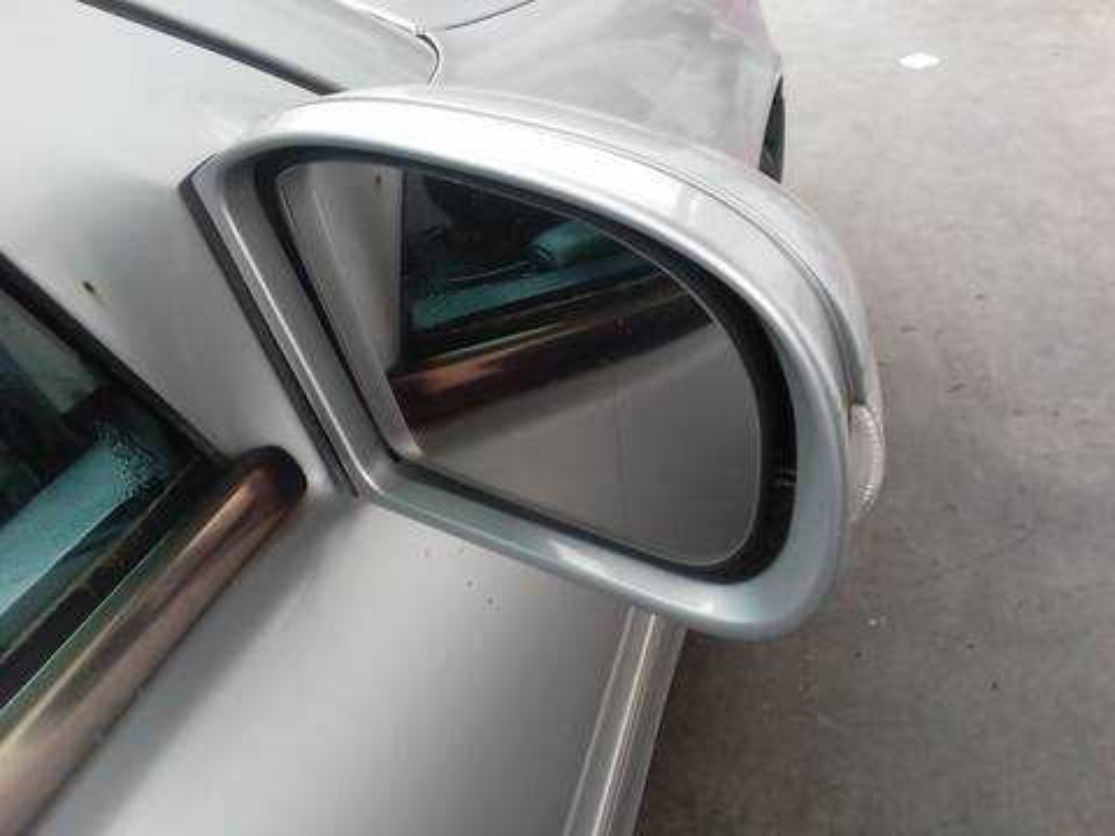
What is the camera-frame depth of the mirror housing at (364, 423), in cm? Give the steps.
Edges: (190, 179), (886, 453)
Real size across the line of sight ≈ 30.7 cm
Apparent size = sqrt((886 - 190)^2 + (453 - 179)^2) = 748 px
Focal length ≈ 800 px
Distance from the camera = focal length * real size / apparent size = 800 * 30.7 / 748 = 32.8 cm
